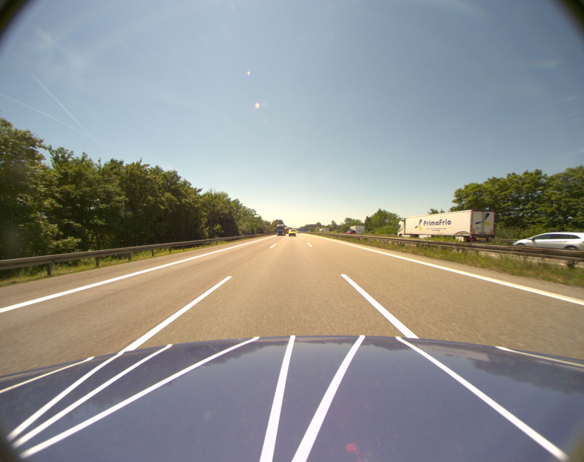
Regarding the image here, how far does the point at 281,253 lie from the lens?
14.7m

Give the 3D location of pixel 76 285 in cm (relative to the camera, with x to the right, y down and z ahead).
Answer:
(-732, 174, 691)

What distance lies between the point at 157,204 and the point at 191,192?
7443 millimetres

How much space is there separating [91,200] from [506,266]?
24041 mm

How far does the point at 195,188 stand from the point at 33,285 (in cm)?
2507

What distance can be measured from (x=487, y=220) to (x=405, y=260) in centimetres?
1764

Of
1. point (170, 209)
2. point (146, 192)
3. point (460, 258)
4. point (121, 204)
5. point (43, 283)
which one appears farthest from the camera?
point (170, 209)

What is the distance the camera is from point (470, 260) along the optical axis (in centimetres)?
902

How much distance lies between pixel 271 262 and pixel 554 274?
10382mm

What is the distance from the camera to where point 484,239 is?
863 inches

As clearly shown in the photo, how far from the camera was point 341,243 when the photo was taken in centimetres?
2404

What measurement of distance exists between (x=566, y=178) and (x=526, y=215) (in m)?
10.5

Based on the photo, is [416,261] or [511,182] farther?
[511,182]

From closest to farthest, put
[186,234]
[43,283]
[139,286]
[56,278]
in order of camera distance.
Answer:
[139,286], [43,283], [56,278], [186,234]

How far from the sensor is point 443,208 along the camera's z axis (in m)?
44.9

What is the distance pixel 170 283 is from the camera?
6823 millimetres

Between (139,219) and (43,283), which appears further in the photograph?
(139,219)

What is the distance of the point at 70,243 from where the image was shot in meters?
12.0

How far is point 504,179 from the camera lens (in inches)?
1290

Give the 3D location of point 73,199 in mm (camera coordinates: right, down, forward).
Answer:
(-14573, -2264, 13582)

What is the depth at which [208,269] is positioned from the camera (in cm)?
919

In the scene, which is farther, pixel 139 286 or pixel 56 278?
pixel 56 278

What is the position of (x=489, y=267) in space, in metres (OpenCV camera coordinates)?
(7.40, 1.27, 7.72)
